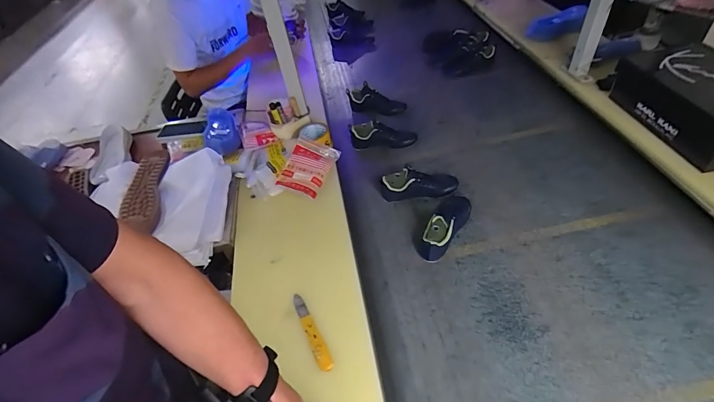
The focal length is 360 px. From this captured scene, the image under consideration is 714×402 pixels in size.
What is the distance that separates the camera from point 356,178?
3.416 feet

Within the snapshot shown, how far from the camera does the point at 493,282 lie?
758mm

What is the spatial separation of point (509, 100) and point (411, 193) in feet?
1.74

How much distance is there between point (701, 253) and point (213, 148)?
117.3 centimetres

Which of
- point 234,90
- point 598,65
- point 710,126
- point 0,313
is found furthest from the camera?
point 234,90

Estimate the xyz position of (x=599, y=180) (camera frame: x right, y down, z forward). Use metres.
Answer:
(0.609, -0.052, 0.909)

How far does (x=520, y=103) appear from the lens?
1.13 meters

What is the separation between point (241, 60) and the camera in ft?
4.68

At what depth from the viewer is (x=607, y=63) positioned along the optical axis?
1200 millimetres

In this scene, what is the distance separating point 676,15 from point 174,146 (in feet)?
5.74

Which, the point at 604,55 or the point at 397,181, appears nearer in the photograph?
the point at 397,181

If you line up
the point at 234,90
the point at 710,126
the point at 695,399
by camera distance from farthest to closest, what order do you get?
1. the point at 234,90
2. the point at 710,126
3. the point at 695,399

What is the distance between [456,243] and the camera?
2.730 ft

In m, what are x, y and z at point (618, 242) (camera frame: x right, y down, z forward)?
(0.570, 0.091, 0.791)

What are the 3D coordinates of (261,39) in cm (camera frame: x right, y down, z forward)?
(-35.5, -60.1, 134.6)

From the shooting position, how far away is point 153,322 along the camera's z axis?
0.35 m

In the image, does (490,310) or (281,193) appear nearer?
(490,310)

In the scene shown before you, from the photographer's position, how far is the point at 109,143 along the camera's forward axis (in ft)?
3.80

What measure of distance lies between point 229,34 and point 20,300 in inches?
56.30

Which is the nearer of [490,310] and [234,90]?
[490,310]

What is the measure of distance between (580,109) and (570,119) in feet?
0.23

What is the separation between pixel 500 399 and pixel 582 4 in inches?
58.05

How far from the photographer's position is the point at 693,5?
1.23 m
